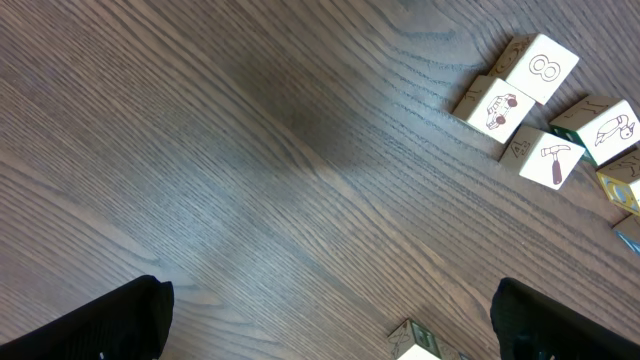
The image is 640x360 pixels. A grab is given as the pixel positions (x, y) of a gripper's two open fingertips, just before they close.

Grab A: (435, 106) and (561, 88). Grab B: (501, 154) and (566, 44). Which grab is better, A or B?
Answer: A

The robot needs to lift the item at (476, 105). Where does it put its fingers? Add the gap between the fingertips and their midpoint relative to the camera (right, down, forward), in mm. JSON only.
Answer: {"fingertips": [[469, 139], [535, 28]], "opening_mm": 77, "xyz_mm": [118, -62, 213]}

